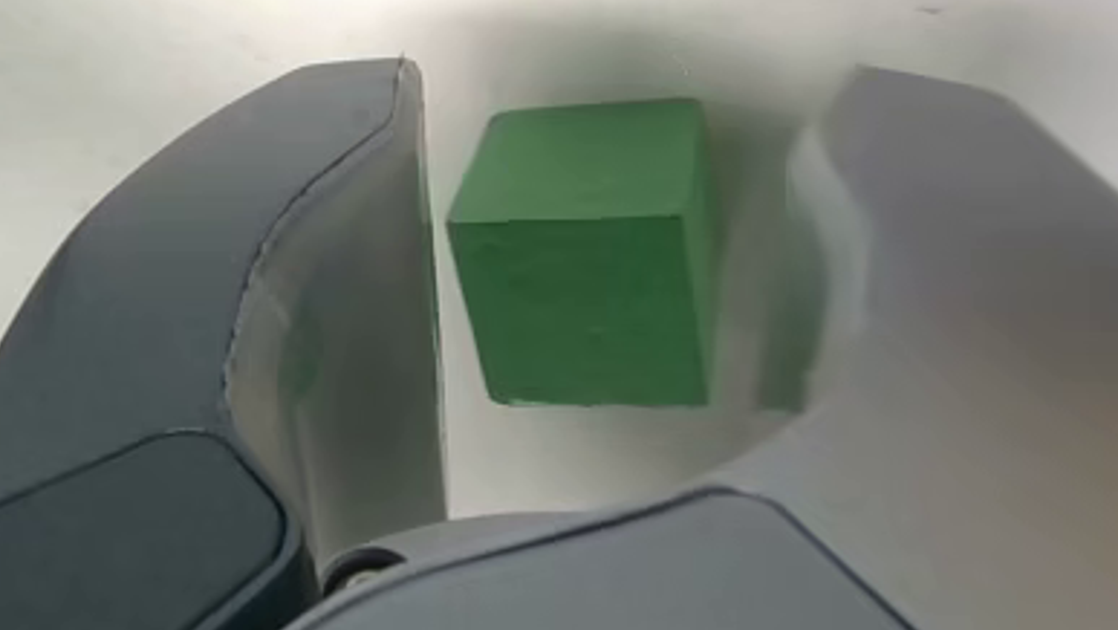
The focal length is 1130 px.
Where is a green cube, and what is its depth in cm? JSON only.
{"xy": [585, 203], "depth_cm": 18.1}
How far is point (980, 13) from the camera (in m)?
0.184
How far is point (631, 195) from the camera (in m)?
0.181
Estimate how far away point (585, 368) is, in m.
0.190
